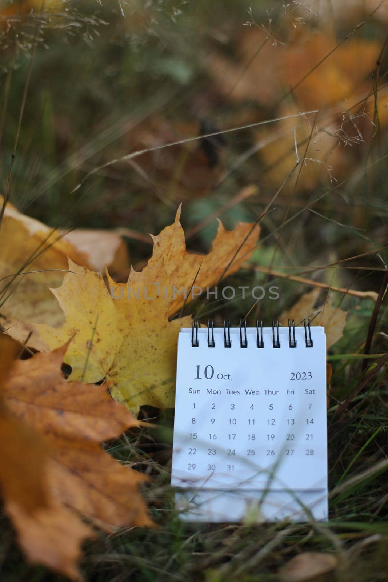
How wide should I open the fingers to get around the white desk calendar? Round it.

3 in

